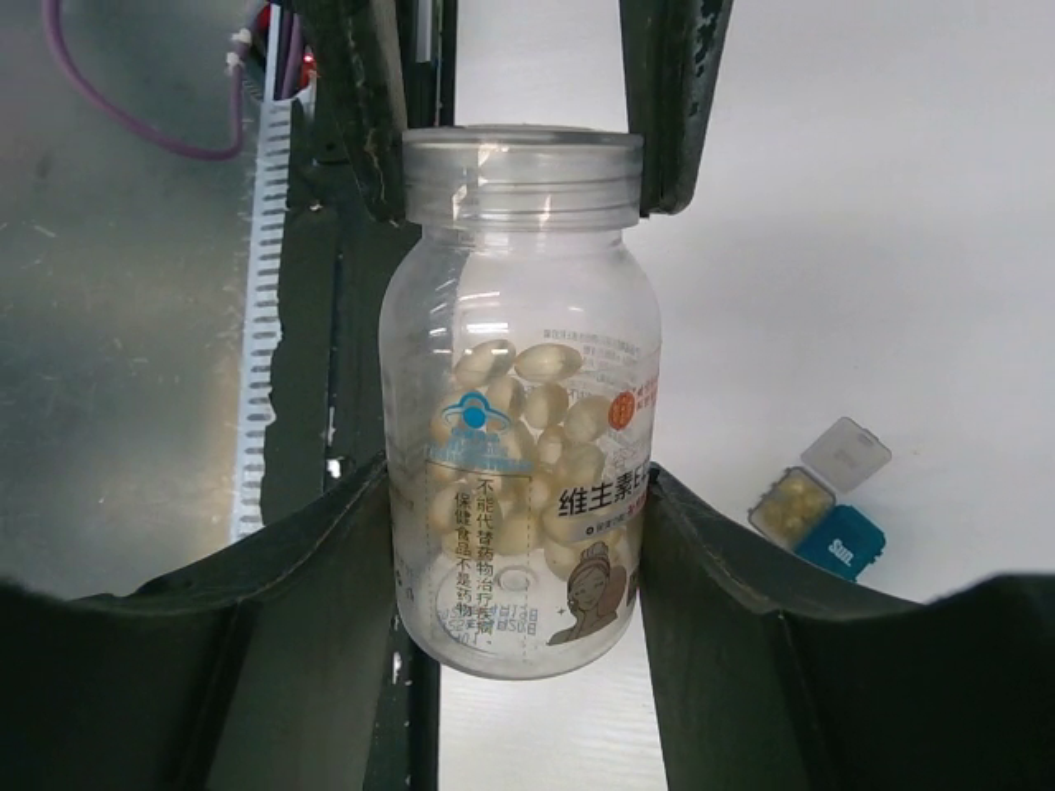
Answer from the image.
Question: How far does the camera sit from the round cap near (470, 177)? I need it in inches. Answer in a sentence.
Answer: Along the camera's viewing axis, the round cap near (470, 177) is 3.5 in out.

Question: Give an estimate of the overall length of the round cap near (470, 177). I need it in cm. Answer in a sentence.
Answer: Judging from the image, the round cap near (470, 177) is about 3.5 cm long.

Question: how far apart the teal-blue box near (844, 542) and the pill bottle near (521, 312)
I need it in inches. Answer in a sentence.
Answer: The Euclidean distance from the teal-blue box near (844, 542) to the pill bottle near (521, 312) measures 10.9 in.

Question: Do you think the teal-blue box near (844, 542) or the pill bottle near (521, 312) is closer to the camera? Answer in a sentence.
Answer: Weighing the teal-blue box near (844, 542) against the pill bottle near (521, 312) for camera distance, the nearer is the pill bottle.

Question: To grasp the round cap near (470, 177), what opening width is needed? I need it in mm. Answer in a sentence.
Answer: Width-wise, the round cap near (470, 177) comes in at 14 mm.

